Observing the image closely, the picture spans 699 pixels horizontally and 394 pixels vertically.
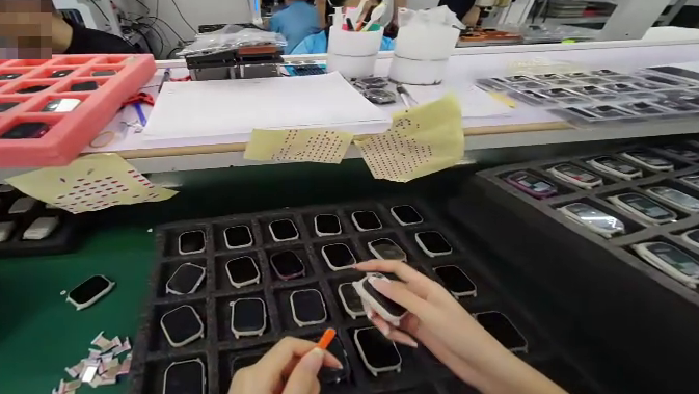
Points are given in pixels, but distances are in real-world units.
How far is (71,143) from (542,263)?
0.548 metres

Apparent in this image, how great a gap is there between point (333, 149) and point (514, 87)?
1.135 feet

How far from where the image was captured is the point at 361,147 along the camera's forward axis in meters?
0.411

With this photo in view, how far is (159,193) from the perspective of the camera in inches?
16.10

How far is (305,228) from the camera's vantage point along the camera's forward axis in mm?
527

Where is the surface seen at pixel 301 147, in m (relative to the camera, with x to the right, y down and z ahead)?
(-0.054, -0.075, 0.380)

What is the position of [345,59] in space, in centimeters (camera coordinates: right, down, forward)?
(-0.1, -31.4, 54.0)

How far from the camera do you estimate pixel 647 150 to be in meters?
0.571

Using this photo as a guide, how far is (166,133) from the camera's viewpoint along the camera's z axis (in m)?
0.342

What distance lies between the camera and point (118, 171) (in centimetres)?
34.2

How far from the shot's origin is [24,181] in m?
0.313

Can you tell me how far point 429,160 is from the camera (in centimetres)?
47.1

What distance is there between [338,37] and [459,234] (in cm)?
45.1

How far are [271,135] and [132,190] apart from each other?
204mm

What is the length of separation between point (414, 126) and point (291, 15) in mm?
2299

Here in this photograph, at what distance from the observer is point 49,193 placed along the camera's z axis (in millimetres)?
342

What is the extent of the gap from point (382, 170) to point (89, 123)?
375 mm

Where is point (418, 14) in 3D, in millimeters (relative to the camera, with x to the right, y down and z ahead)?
(110, -363, 473)
